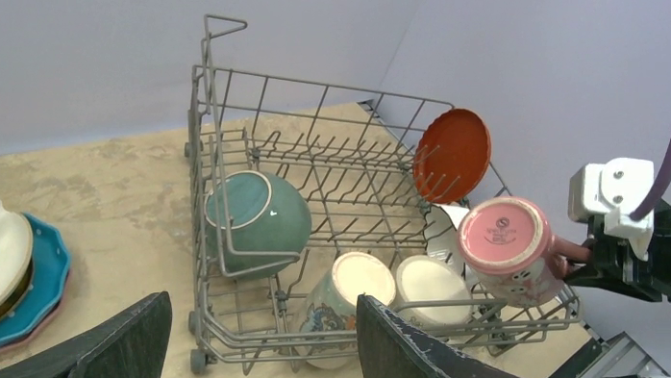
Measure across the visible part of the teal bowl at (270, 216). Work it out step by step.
Physical span ≈ 12.9 cm
Edges: (206, 228), (311, 219)
Apparent span = sqrt((311 - 206)^2 + (228 - 219)^2) = 105 px
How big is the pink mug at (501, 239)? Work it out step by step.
Physical span ≈ 12.2 cm
Edges: (468, 212), (561, 289)
Apparent span = sqrt((561 - 468)^2 + (289 - 212)^2) = 121 px
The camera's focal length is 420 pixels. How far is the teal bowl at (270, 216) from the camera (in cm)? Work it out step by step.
Depth = focal length * physical span / apparent span = 420 * 12.9 / 105 = 51.6 cm
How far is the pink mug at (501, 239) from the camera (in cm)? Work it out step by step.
Depth = focal length * physical span / apparent span = 420 * 12.2 / 121 = 42.3 cm
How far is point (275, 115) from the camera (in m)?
0.899
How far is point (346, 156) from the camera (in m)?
0.869
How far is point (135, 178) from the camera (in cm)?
69.1
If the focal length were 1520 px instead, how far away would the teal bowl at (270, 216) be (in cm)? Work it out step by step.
Depth = focal length * physical span / apparent span = 1520 * 12.9 / 105 = 186.7 cm
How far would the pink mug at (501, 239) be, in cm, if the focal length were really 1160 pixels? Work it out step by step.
Depth = focal length * physical span / apparent span = 1160 * 12.2 / 121 = 117.0 cm
